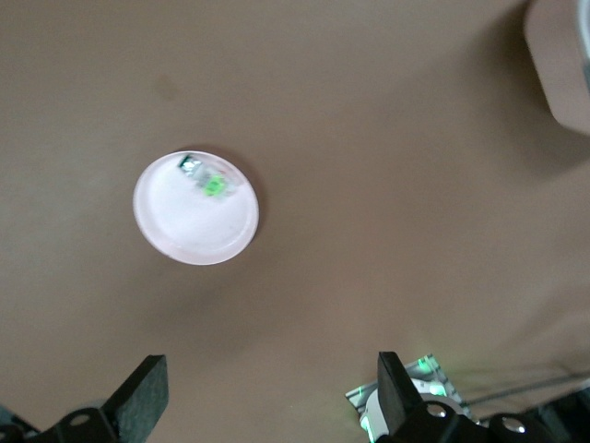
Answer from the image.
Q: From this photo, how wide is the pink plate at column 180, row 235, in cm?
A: 18.9
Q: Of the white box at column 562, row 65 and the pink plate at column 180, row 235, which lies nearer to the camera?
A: white box
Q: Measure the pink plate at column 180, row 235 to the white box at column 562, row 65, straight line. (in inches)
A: 22.1
